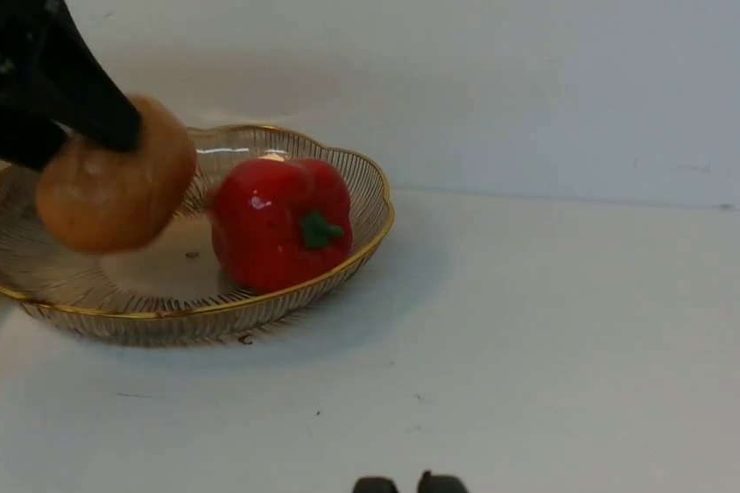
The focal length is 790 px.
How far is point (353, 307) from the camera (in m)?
0.44
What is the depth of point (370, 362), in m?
0.40
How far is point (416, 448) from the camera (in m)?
0.34
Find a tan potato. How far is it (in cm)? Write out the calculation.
Location: (109, 193)
Endpoints: (60, 240), (179, 122)
Apparent size = √((179 - 60)² + (240 - 122)²) = 168 px
Physical size ≈ 7.7 cm
Depth = focal length · physical size / apparent size = 790 · 7.7 / 168 = 36.2 cm
